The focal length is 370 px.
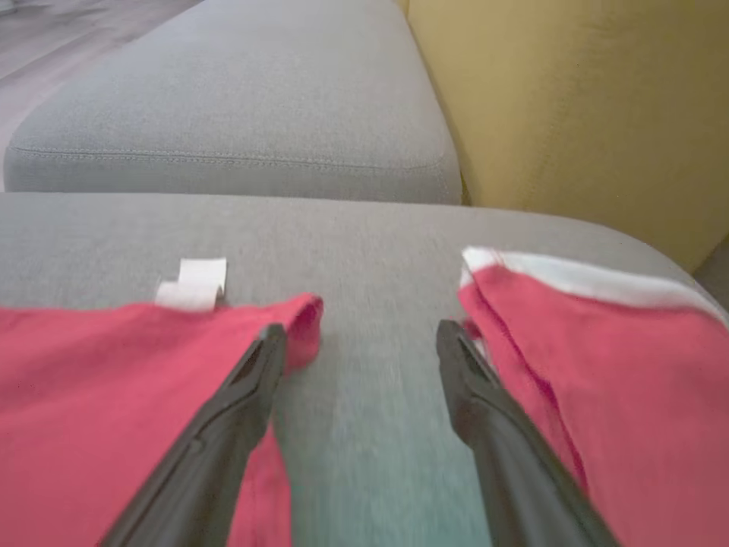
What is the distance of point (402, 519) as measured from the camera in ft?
0.413

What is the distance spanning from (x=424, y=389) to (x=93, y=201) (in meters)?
0.264

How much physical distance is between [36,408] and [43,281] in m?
0.084

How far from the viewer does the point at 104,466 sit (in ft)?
0.414

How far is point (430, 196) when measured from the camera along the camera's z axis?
1.447 ft

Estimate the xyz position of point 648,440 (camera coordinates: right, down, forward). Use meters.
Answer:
(0.095, 0.055, 0.120)

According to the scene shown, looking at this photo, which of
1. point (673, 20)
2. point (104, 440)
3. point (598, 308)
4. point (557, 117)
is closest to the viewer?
point (104, 440)

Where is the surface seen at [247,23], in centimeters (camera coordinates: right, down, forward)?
(-20.9, -44.4, 68.6)

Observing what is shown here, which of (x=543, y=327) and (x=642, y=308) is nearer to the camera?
(x=543, y=327)

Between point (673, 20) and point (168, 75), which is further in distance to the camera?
point (168, 75)

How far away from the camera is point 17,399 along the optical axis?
5.53 inches

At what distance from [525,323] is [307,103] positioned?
1.340ft

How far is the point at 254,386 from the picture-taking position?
0.270 feet

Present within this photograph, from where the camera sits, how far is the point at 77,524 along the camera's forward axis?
11.2 cm

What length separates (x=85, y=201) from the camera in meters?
0.264

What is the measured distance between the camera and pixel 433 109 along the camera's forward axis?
52.6 centimetres

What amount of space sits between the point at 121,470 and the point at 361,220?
20.7 cm
